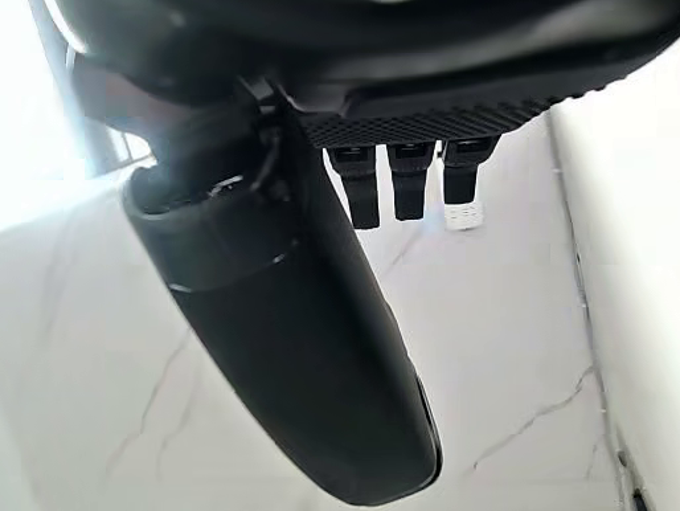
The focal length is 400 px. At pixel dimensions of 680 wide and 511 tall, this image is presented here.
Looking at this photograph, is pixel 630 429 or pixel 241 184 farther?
pixel 630 429

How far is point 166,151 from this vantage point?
0.202ft

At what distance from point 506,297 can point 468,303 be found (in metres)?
0.07

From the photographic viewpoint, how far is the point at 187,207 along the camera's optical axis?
2.44 inches

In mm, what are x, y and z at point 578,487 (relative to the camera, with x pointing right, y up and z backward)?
(490, -476, -792)

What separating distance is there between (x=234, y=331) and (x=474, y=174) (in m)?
0.11

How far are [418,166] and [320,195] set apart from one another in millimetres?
76

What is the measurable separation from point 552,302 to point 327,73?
81.9 cm

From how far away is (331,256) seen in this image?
0.237ft

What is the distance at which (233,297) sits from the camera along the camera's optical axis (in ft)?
0.23

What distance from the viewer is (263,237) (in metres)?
0.07

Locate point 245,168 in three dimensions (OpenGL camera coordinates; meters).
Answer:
(-0.015, 0.014, -0.063)

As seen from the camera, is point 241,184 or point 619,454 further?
point 619,454

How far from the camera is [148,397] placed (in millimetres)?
1245

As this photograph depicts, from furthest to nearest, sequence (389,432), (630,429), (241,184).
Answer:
(630,429) > (389,432) > (241,184)

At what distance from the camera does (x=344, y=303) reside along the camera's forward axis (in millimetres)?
75

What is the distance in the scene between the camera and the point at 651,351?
43.0cm

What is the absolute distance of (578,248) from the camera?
0.72 m

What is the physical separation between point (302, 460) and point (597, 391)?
0.86 meters

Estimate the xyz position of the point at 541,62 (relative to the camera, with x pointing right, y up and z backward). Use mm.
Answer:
(27, 26, -53)

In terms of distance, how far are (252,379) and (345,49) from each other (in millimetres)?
59

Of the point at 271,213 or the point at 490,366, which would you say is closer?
the point at 271,213

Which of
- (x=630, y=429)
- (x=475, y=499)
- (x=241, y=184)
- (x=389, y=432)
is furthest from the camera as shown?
(x=475, y=499)
